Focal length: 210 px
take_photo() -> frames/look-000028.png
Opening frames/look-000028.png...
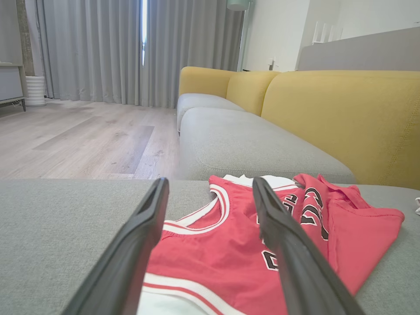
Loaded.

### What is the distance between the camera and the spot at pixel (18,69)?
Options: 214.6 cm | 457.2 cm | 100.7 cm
214.6 cm

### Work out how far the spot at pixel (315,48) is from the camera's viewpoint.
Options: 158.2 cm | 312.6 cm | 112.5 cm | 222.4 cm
158.2 cm

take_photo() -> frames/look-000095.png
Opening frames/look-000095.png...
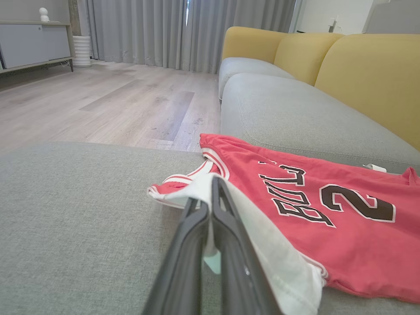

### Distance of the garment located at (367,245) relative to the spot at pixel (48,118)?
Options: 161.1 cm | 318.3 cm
161.1 cm

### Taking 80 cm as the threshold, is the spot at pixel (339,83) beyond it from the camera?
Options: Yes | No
Yes

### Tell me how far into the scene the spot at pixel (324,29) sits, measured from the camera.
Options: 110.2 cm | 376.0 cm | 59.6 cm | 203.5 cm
203.5 cm

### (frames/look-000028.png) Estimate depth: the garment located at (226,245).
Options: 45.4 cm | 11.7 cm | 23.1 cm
23.1 cm

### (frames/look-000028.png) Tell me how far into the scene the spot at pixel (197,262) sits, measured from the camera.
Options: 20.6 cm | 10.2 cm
20.6 cm

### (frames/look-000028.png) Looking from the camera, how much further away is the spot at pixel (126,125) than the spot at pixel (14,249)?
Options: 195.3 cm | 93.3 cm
195.3 cm

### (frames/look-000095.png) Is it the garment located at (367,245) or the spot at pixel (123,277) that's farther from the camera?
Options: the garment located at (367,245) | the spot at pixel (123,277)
the garment located at (367,245)

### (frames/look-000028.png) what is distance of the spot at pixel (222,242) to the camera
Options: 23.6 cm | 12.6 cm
23.6 cm

